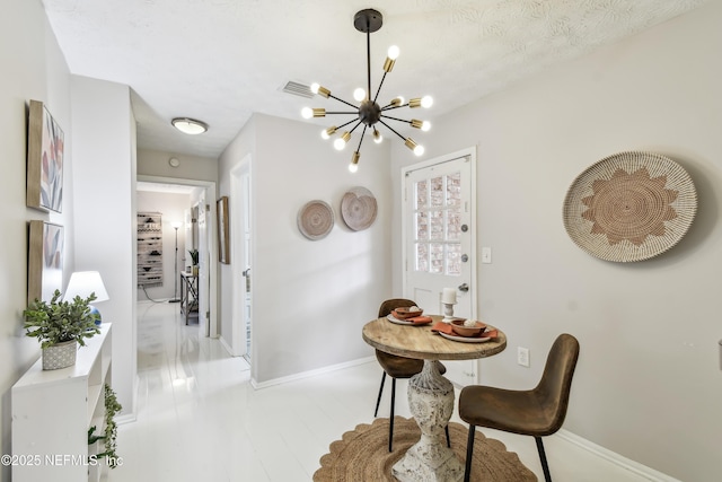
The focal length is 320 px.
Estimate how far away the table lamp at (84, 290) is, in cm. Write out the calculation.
Edges: (74, 272), (99, 326)
Real size ≈ 35.2 cm
Size in the image = √((99 - 74)² + (326 - 272)²) = 60 px
Distance from the camera = focal length · real size / size in the image = 320 · 35.2 / 60 = 187.7 cm
